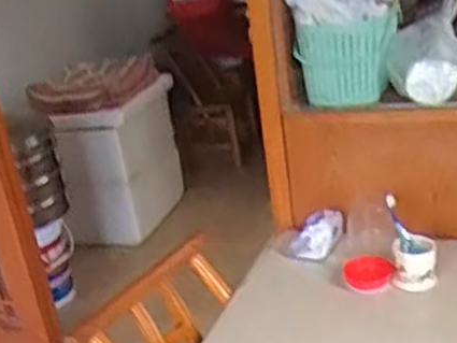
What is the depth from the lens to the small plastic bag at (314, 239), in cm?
156.0
